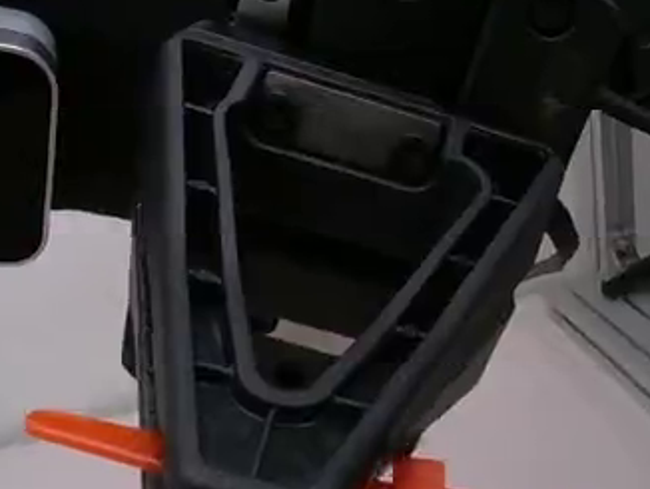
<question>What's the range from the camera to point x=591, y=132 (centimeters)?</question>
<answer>About 85.8 centimeters.</answer>
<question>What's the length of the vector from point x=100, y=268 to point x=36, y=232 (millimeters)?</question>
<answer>approx 718 millimeters</answer>
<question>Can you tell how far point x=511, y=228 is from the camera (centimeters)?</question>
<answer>Somewhere near 11.1 centimeters.</answer>
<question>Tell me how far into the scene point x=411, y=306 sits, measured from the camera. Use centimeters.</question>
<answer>Depth: 9.7 centimeters.</answer>
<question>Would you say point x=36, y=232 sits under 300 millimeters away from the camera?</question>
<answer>Yes.</answer>
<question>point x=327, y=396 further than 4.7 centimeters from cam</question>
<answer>Yes.</answer>
